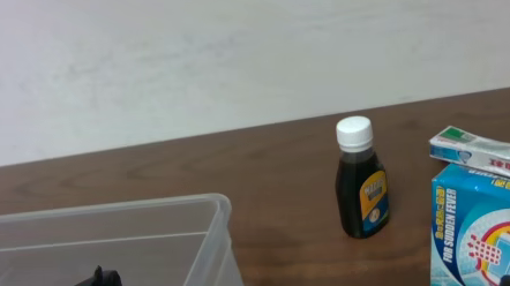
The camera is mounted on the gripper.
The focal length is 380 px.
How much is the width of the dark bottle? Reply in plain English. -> Something like 4.4 cm.
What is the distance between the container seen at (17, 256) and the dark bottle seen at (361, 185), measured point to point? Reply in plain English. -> Looks like 31.2 cm.
